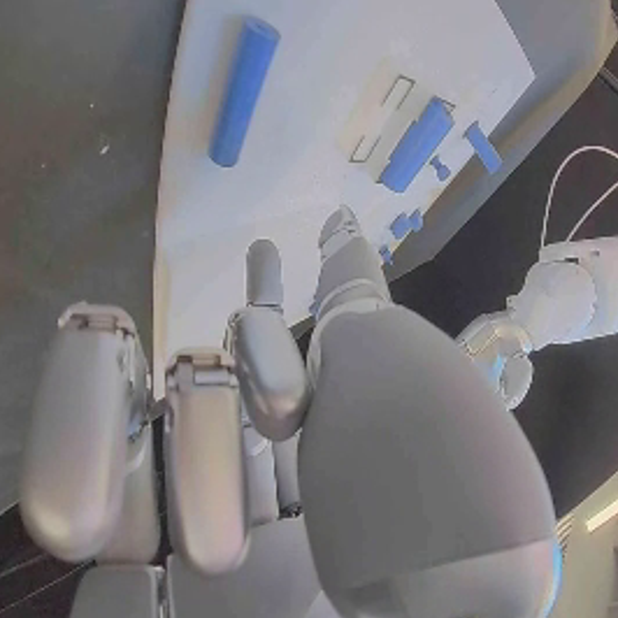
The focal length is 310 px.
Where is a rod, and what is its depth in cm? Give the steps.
Location: (247, 91)
Opposite edges: (225, 165), (262, 21)
Size in the image = sqrt((262 - 225)^2 + (165 - 21)^2) = 149 px
Real size: about 5.0 cm
Depth = focal length * real size / size in the image = 310 * 5.0 / 149 = 10.4 cm
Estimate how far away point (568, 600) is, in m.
1.30
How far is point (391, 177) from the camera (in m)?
0.21
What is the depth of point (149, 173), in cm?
12.2
